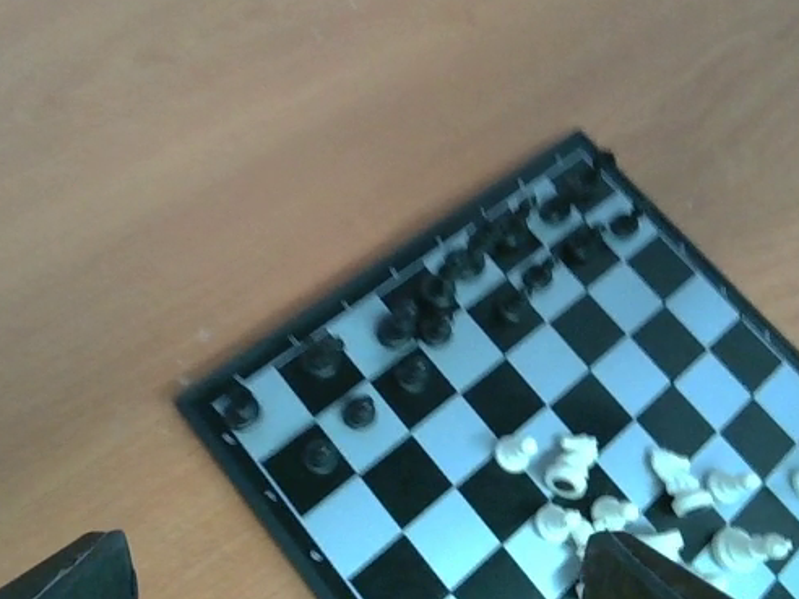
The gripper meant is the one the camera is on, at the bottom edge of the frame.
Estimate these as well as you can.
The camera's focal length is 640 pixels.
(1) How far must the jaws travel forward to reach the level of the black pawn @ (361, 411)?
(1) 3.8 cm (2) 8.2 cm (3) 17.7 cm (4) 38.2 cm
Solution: (3) 17.7 cm
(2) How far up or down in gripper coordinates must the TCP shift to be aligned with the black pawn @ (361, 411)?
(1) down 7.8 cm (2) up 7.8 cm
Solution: (1) down 7.8 cm
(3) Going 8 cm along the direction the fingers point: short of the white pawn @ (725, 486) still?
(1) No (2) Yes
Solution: (2) Yes
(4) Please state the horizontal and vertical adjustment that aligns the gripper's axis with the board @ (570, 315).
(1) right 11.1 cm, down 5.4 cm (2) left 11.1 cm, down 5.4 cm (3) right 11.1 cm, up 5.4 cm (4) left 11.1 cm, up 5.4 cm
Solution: (1) right 11.1 cm, down 5.4 cm
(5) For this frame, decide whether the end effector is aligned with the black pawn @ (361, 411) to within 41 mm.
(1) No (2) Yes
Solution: (1) No
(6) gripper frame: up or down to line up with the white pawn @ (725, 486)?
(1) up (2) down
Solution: (2) down
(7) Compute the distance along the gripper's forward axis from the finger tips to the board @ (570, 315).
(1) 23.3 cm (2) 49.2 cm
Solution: (1) 23.3 cm
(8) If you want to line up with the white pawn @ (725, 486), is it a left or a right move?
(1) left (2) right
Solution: (2) right
